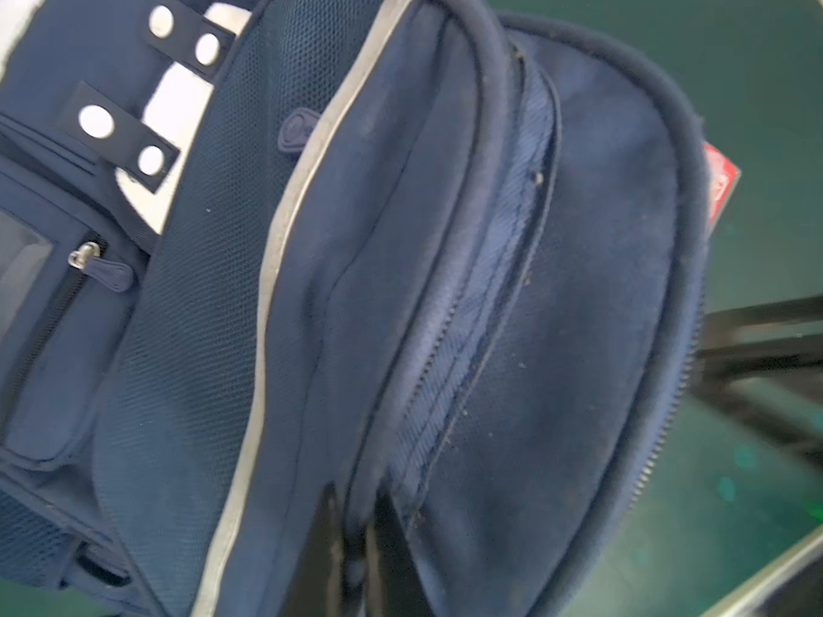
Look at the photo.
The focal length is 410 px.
1. If the robot picked up the red blister packet, which horizontal direction would it need to carry it to reach the bag seen at 275,235?
left
2. hey, quick one: if someone slid the bag seen at 275,235 over to the red blister packet, would it be getting closer to the camera or farther from it?
farther
